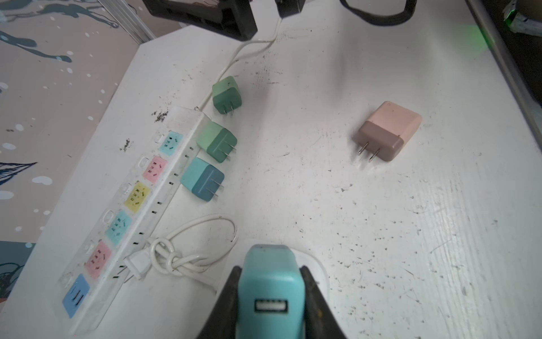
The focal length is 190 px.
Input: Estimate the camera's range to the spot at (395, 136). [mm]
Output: Somewhere near 183 mm.
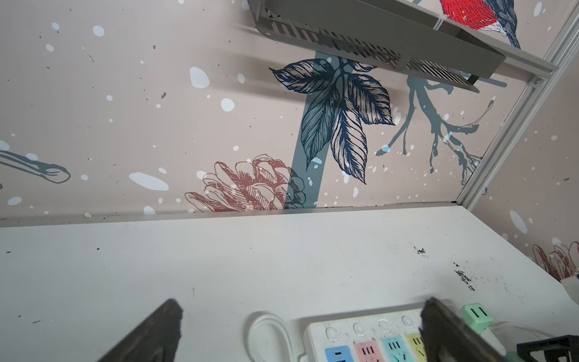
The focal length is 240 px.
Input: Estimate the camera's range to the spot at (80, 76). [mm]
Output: Somewhere near 358 mm.
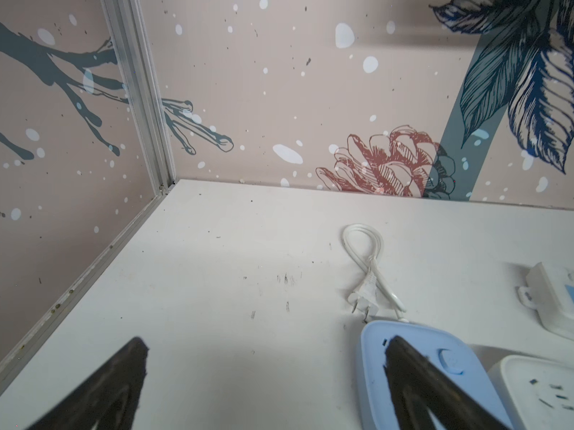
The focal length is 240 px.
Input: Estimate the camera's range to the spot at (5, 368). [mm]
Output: Somewhere near 243 mm.
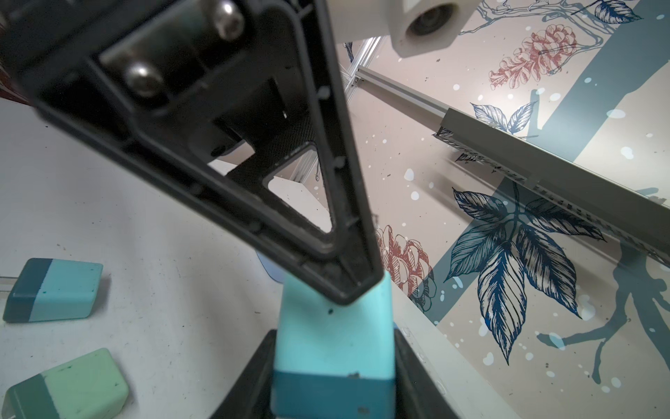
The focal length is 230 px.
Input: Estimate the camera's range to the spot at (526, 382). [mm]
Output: Somewhere near 488 mm.
